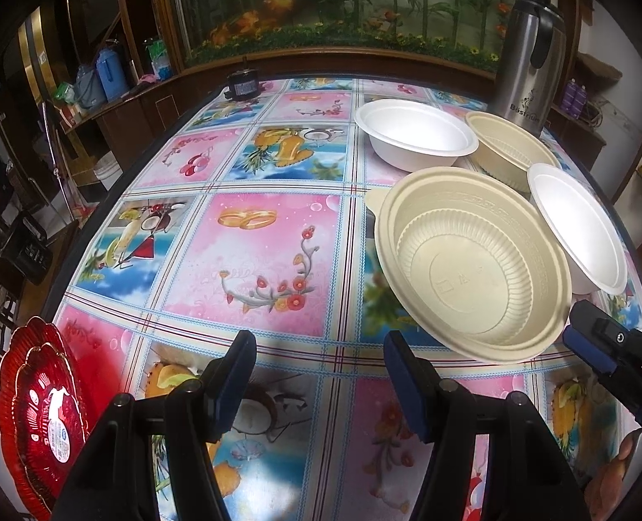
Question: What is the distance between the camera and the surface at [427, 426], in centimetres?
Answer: About 6.1 cm

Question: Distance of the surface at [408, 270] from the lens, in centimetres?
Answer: About 17.6 cm

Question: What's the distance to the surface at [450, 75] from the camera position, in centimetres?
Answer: About 84.5 cm

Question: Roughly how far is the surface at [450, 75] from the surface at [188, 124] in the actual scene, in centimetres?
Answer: About 113.8 cm

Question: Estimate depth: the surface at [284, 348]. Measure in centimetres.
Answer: About 15.1 cm

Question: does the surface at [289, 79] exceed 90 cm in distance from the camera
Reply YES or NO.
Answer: NO

